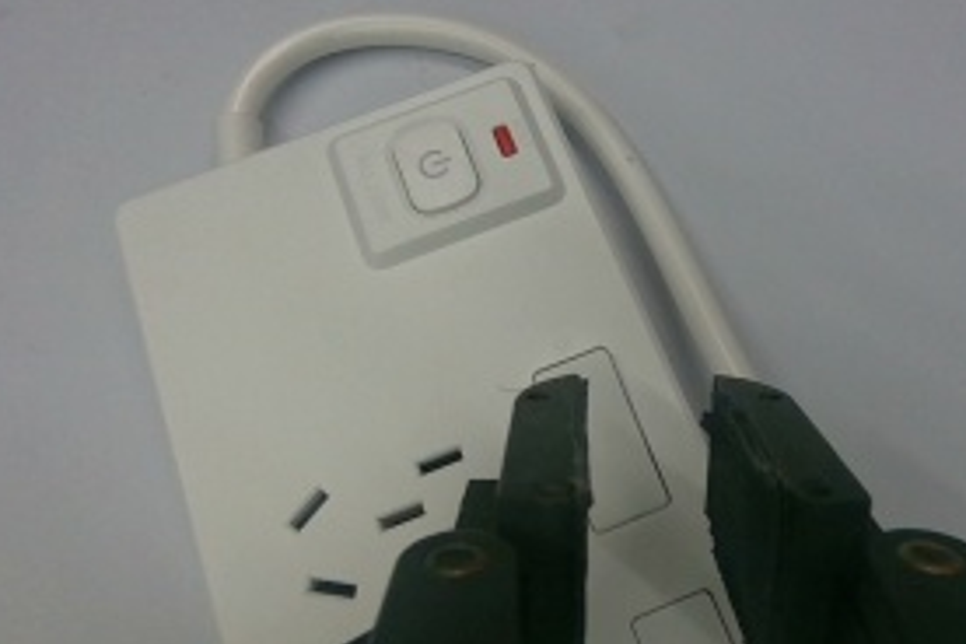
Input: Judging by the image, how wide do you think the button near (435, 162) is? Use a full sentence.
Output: The physical width of the button near (435, 162) comes out to 0.013 metres.
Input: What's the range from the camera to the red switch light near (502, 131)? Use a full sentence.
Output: From where the picture was taken, the red switch light near (502, 131) is about 0.142 metres away.
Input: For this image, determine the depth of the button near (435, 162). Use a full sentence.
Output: The distance from the camera to the button near (435, 162) is 0.141 metres.
